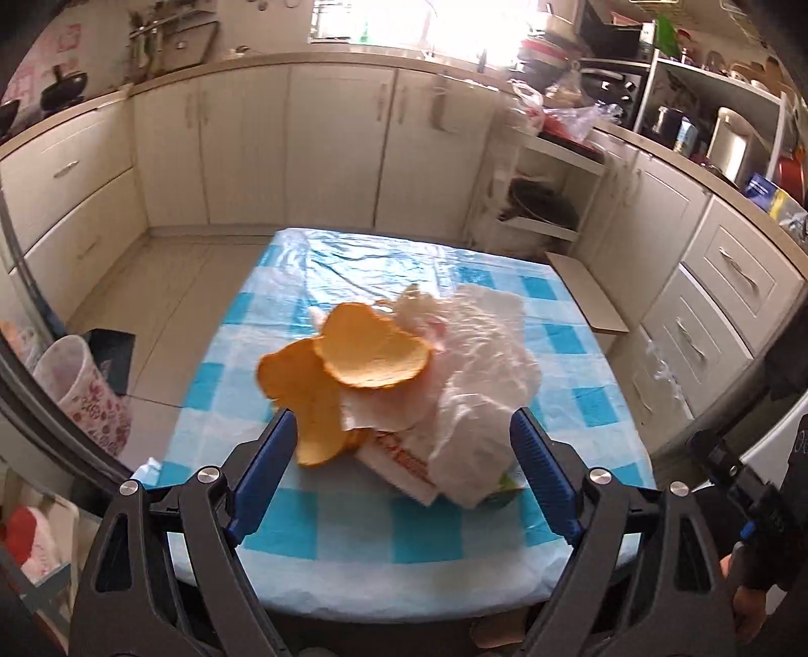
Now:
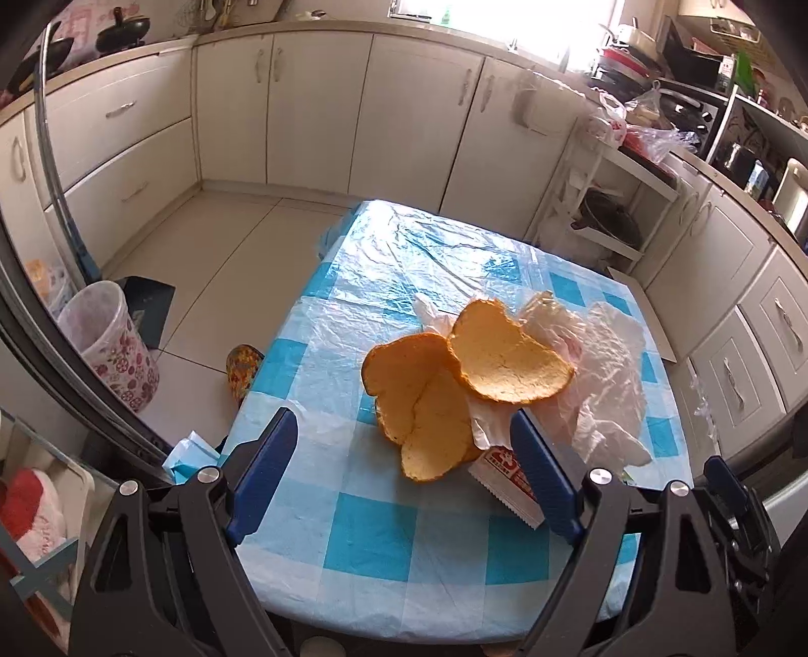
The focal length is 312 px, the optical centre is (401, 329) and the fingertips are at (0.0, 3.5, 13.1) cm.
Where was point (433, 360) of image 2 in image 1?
[314, 361]
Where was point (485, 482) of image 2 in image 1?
[371, 464]
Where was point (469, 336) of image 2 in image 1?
[341, 336]
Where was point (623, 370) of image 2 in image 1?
[492, 343]
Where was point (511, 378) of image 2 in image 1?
[383, 367]
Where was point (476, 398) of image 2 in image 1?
[345, 388]
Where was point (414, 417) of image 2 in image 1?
[310, 414]
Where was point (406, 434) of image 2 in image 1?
[303, 429]
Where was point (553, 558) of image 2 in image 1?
[467, 538]
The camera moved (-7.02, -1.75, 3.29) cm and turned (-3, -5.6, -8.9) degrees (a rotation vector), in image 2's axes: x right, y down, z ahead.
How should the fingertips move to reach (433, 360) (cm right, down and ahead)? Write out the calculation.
In image 1: (314, 361)
Lens distortion: small
With the camera's turn undone = (314, 361) rotated by (3, 5.6, 8.9) degrees = (344, 333)
Shift in x = 344 − 433 = -89 px
Pixels from centre = 344 − 401 = -57 px
Depth = (focal length × move right − pixels from centre × move ahead) ÷ shift = (312 × (-7.02) − (-57) × 3.29) ÷ (-89) = (-2190.24 − (-187.53)) ÷ (-89) = -2002.71 ÷ (-89) = 22.5 cm
Right of the camera = (x − centre x) × depth ÷ focal length = (433 − 401) × 22.5 ÷ 312 = 2.3 cm
Down from the camera = (y − centre y) × depth ÷ focal length = (360 − 329) × 22.5 ÷ 312 = 2.2 cm
Offset = (right, down, depth) − fingertips = (2.3, 2.2, 22.5) − (0.0, 3.5, 13.1) = (2.3, -1.3, 9.4) cm
Between the fingers? no
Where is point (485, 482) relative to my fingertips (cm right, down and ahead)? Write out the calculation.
In image 1: (371, 464)
Lens distortion: too large to triangulate
Depth ≈ 17.8 cm
Right of the camera ≈ 5.4 cm
Down from the camera ≈ 9.9 cm
Offset = (right, down, depth) − fingertips = (5.4, 9.9, 17.8) − (0.0, 3.5, 13.1) = (5.4, 6.4, 4.7) cm
Between the fingers? no
